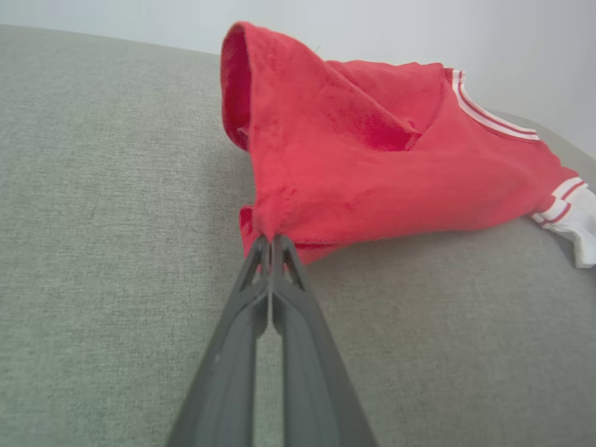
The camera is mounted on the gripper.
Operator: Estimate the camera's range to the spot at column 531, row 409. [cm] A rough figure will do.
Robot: roughly 17 centimeters
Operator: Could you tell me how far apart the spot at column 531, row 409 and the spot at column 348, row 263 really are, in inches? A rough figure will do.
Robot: roughly 5 inches
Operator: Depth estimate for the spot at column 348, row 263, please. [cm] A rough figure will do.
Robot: roughly 19 centimeters
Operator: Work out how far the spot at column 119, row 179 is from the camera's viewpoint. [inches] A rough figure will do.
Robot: roughly 7 inches
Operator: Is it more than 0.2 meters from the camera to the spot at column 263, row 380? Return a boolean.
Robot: false
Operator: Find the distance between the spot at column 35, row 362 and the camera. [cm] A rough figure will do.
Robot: roughly 11 centimeters
